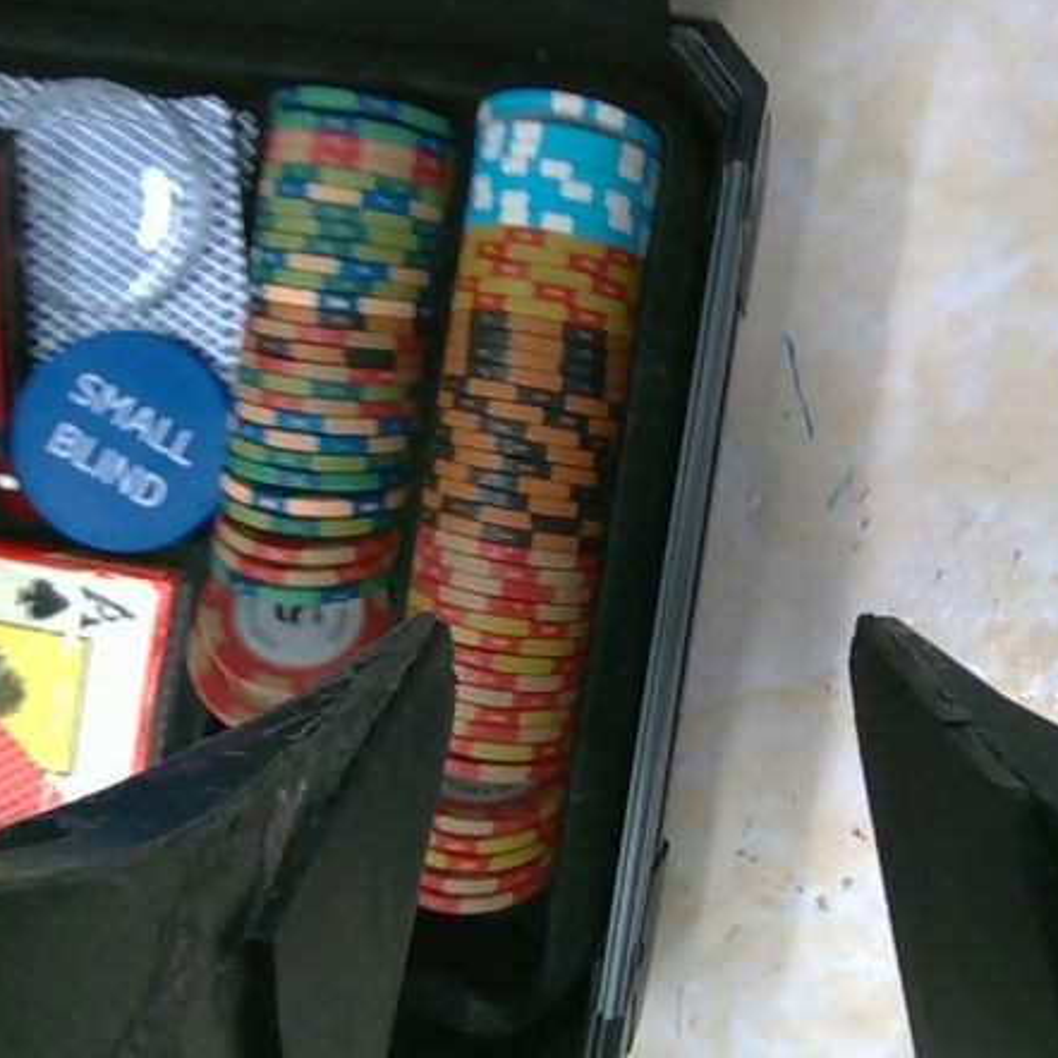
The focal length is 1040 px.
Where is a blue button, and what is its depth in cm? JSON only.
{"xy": [116, 429], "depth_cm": 22.5}
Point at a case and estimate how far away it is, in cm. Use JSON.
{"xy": [434, 5], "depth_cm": 19.6}
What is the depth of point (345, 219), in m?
0.207
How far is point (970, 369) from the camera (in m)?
0.237
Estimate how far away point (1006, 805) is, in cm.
8.4
